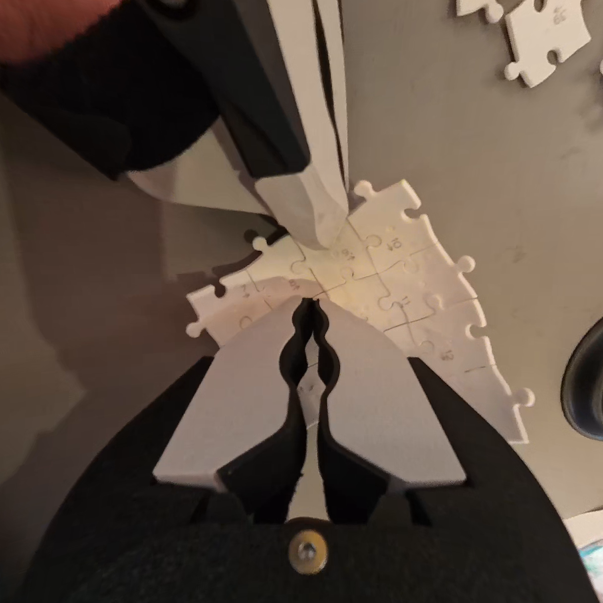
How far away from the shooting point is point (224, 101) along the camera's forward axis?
63 mm

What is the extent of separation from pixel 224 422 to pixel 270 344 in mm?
31

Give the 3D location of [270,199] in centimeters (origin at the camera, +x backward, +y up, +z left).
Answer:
(-8.6, 2.6, 0.8)

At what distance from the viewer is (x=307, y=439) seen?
0.161 metres

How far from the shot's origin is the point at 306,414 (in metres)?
0.153

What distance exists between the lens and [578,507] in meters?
0.193

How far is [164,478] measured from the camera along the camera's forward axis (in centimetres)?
6.1

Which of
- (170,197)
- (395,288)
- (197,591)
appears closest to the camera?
(197,591)

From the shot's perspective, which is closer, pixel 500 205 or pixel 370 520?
pixel 370 520

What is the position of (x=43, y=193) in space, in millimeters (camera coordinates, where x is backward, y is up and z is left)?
(-128, 40, 96)

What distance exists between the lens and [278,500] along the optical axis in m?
0.168

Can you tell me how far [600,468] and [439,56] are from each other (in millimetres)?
247

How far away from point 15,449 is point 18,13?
0.173 m

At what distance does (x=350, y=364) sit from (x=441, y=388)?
25mm

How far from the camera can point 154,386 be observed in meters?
0.149

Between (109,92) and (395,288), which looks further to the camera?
(395,288)

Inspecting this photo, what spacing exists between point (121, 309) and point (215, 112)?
102 millimetres

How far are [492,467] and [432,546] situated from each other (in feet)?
0.081

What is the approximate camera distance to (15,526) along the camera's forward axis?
159 mm

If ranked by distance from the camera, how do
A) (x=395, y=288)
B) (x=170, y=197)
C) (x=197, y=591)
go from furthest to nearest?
(x=395, y=288) > (x=170, y=197) > (x=197, y=591)

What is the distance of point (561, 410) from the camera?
0.174 metres

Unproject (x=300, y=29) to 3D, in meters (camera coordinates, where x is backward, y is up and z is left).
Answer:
(-0.066, 0.051, 0.000)

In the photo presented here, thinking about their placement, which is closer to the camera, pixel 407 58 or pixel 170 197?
pixel 170 197
